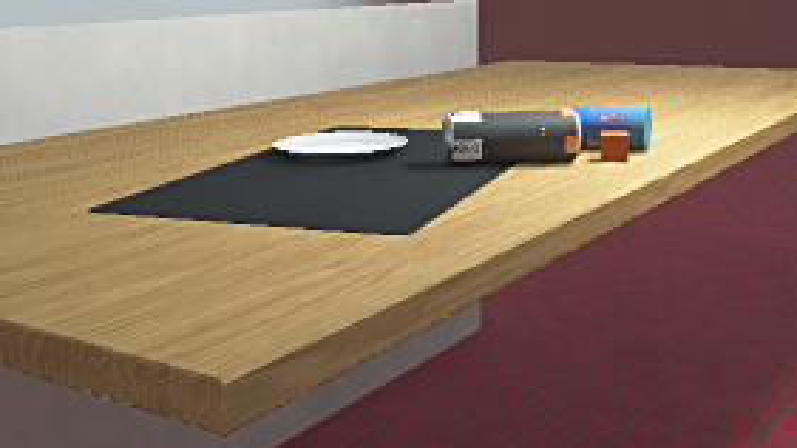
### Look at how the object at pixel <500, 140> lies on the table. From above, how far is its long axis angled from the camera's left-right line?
3°

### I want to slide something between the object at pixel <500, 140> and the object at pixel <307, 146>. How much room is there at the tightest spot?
51 millimeters

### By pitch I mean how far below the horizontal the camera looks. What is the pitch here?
14°

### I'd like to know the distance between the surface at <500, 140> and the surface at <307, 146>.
247 millimeters

